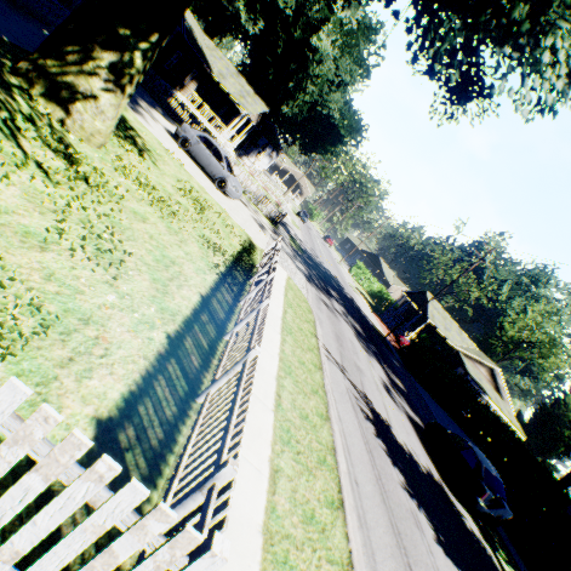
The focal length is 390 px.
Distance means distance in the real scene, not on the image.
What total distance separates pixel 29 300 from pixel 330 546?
556 centimetres

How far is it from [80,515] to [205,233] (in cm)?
1051

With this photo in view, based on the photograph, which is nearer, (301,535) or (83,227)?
(301,535)

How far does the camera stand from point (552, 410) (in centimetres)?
7014

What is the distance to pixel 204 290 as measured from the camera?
956 cm

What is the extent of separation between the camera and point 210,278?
10507mm

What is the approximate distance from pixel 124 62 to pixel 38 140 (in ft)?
11.7

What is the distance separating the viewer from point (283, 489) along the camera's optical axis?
610 cm

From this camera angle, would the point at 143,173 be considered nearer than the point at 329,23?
Yes

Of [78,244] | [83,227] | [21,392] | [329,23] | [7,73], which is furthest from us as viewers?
[329,23]

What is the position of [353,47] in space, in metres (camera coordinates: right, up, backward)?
(7.18, 25.30, -40.72)

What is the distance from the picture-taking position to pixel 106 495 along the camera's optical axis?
2384 millimetres

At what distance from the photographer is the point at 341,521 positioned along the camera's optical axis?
6795mm

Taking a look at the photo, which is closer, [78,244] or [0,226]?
[0,226]

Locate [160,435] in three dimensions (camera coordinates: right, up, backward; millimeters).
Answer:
(-1592, -1906, -4976)

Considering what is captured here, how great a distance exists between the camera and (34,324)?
4.61m

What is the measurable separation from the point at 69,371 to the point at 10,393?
2.59 meters

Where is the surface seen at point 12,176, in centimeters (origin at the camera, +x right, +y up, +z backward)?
(-454, 182, -642)

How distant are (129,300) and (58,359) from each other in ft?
7.05

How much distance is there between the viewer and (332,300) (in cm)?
2668

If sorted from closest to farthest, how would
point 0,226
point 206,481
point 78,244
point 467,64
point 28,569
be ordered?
point 28,569, point 206,481, point 0,226, point 78,244, point 467,64

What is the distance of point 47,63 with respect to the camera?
9.72 metres

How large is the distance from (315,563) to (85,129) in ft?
35.0
